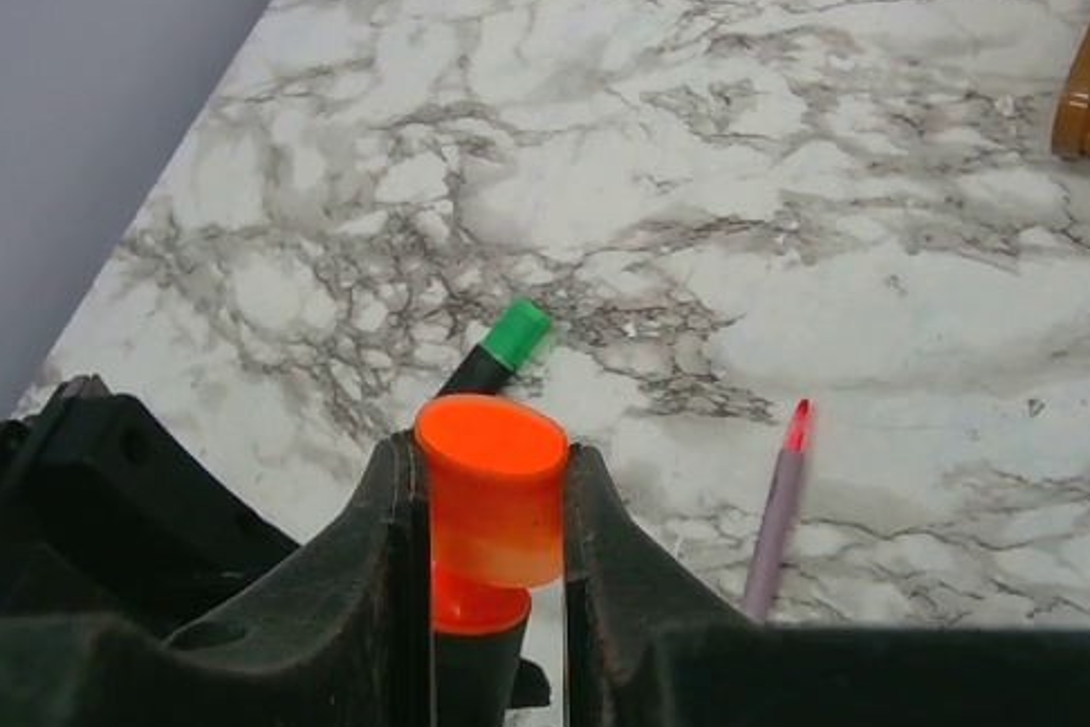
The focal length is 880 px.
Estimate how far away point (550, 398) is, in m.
0.457
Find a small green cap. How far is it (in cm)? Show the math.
Location: (523, 324)
Opposite edges: (497, 357), (537, 308)
Apparent span = sqrt((537 - 497)**2 + (357 - 308)**2) = 63 px
Actual span ~ 3.3 cm
Distance = focal length * actual span / apparent span = 880 * 3.3 / 63 = 46.1 cm
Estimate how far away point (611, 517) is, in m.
0.107
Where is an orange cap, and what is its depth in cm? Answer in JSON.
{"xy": [494, 452], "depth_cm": 13.4}
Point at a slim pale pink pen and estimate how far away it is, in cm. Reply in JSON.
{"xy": [763, 580], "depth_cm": 36.2}
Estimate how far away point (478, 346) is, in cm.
47.2
